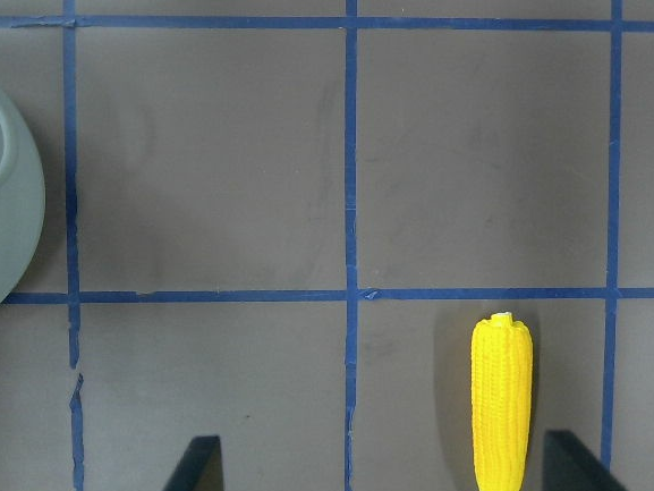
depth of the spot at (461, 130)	46.4cm
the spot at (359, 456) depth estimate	47.4cm
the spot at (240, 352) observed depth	46.9cm
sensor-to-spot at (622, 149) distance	46.7cm
